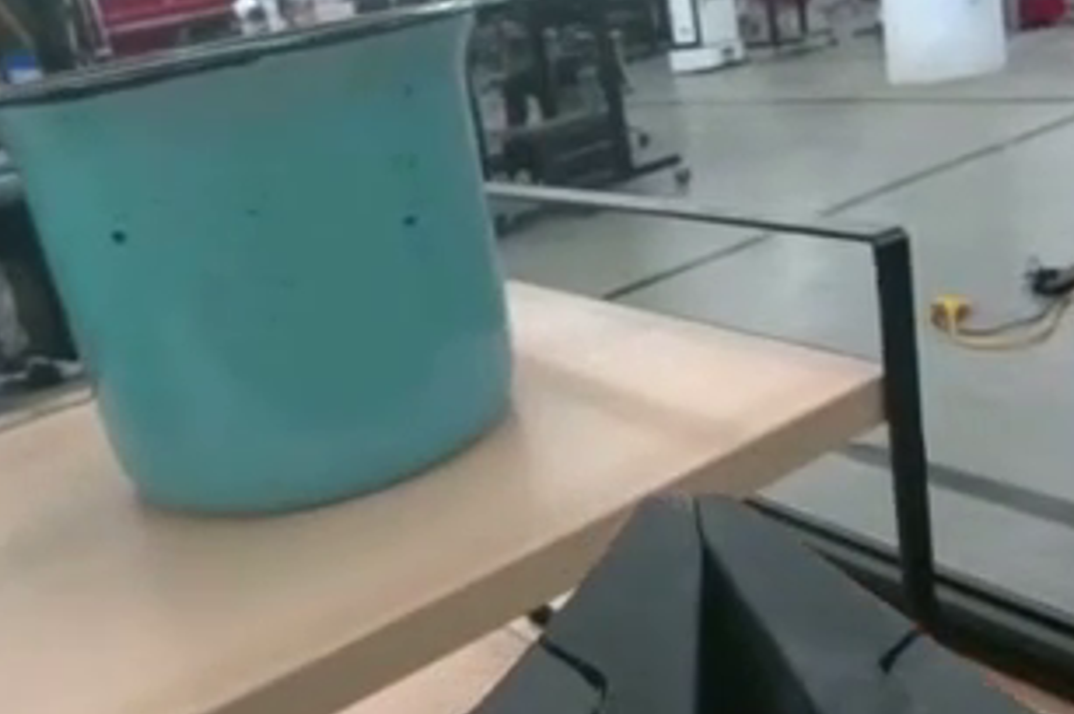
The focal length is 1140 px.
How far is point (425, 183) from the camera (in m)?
0.238
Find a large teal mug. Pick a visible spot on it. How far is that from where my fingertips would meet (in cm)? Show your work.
Where the fingertips would meet: at (680, 538), depth: about 10.9 cm
Large teal mug: at (253, 166), depth: about 21.7 cm
Forward = object depth - fingertip depth = 21.7 - 10.9 = 10.8 cm
Right of the fingertips: about -7.1 cm
Down from the fingertips: about -5.2 cm
Distance = sqrt(forward^2 + right^2 + down^2) = sqrt(10.8^2 + (-7.1)^2 + (-5.2)^2) = 13.9 cm
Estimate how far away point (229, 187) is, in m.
0.217
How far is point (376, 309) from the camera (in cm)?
23.6
